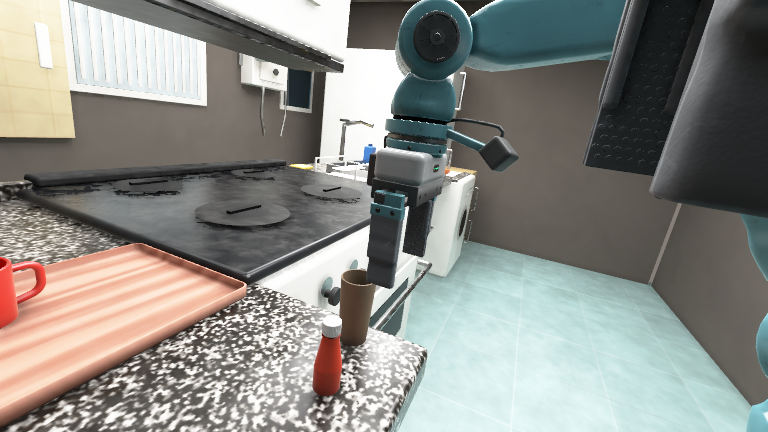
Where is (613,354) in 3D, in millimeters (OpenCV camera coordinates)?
(1465, 884, 2128)

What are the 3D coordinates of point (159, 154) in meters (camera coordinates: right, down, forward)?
(-1.821, -0.499, 2.704)

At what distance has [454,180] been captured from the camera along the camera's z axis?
2.678 m

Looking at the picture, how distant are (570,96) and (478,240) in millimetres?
1782

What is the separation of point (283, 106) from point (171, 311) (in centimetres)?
369.1

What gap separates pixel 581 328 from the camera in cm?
238.7

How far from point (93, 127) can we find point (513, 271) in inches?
140.89

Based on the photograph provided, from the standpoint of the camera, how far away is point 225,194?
46.63 inches

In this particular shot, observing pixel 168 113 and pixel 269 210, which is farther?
pixel 168 113

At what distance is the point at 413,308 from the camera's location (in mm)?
2356

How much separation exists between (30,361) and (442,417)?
1473mm

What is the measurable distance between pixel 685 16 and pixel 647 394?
237.3 cm

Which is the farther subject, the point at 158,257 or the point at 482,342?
the point at 482,342

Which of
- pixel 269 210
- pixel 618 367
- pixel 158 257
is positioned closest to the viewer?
pixel 158 257

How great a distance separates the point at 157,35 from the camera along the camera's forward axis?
2.462 meters

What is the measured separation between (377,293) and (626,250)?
3.275 m

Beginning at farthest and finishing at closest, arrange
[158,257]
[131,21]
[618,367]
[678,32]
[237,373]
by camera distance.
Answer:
1. [131,21]
2. [618,367]
3. [158,257]
4. [237,373]
5. [678,32]

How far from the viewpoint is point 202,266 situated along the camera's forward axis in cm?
66.2

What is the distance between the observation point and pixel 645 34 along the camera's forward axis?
13.4cm

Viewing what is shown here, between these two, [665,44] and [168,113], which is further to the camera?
[168,113]

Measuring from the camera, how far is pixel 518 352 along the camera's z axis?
6.630 feet

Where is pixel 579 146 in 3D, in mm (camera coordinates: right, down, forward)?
(1984, -705, 3383)

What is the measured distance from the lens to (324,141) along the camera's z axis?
3.897 meters
